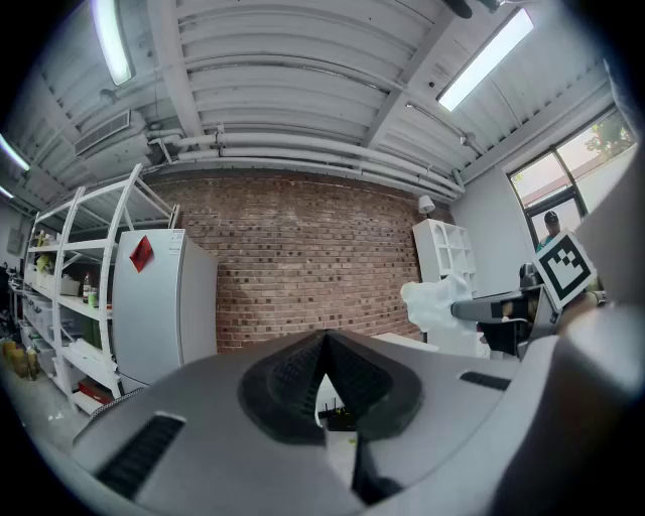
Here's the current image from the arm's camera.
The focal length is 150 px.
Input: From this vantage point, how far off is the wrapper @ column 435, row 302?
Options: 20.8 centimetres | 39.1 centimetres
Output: 20.8 centimetres
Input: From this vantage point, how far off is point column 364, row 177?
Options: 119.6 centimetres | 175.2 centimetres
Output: 175.2 centimetres
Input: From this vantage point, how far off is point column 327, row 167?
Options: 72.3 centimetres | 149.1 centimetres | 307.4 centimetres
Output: 149.1 centimetres
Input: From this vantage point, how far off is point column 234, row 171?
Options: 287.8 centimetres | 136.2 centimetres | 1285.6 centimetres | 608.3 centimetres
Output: 136.2 centimetres
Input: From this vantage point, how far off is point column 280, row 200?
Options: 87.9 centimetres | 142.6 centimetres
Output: 142.6 centimetres
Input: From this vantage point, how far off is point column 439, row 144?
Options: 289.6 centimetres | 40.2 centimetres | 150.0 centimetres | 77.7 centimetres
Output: 150.0 centimetres
